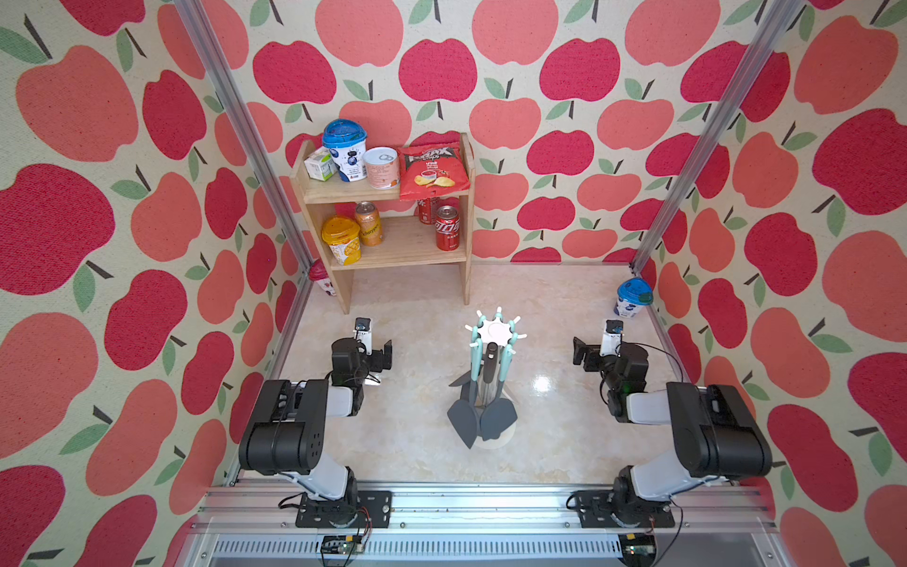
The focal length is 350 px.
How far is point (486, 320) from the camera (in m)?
0.593
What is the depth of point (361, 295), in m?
1.160
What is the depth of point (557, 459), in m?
0.826
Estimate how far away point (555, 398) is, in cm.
92.8
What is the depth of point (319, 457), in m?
0.497
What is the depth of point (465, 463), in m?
0.820
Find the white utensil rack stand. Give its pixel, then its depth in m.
(492, 347), 0.546 m
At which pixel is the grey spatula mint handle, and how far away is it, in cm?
(502, 415), 77.4 cm
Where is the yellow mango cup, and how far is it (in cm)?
(345, 246), 88.0 cm
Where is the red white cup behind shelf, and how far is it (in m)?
(318, 273), 1.070 m
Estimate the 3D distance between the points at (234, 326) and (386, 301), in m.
0.427
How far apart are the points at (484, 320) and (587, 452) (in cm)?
49.7
